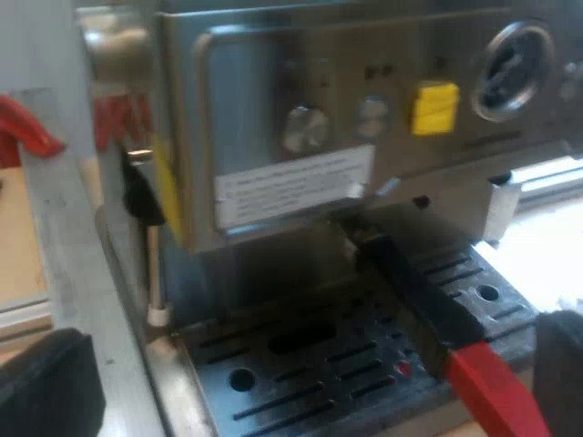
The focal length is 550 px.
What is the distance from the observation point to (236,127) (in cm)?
19.0

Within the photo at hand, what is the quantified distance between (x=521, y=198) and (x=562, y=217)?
0.06 metres

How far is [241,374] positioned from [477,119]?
0.740 ft

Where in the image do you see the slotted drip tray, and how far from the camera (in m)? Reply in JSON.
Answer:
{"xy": [319, 332], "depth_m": 0.407}

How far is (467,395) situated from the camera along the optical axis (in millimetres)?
223

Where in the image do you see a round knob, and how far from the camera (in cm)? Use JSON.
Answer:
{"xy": [305, 129], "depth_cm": 20.5}

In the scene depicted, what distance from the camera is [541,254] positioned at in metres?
0.60

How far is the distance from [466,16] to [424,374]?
0.26 m

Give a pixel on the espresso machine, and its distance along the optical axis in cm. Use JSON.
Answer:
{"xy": [264, 82], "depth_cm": 18.6}

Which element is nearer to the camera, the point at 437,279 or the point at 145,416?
the point at 145,416

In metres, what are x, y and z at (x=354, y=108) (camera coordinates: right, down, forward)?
(0.021, -0.047, 0.211)

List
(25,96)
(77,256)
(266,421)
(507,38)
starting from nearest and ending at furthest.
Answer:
1. (507,38)
2. (266,421)
3. (77,256)
4. (25,96)

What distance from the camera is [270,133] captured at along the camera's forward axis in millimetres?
198

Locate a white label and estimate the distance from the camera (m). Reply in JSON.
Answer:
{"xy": [296, 187], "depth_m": 0.219}

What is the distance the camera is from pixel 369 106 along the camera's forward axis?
0.704ft

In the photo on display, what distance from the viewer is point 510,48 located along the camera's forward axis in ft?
0.78

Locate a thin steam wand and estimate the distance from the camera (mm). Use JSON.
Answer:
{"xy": [155, 264], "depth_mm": 344}

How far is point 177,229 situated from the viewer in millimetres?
216

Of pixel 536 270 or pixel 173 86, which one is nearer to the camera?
pixel 173 86

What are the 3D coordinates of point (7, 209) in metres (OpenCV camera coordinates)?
(-0.299, -0.023, 0.572)

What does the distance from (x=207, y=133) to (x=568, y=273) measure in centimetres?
50.7

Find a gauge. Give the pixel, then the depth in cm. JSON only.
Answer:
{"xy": [516, 70], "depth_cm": 24.7}

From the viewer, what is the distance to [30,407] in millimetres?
95
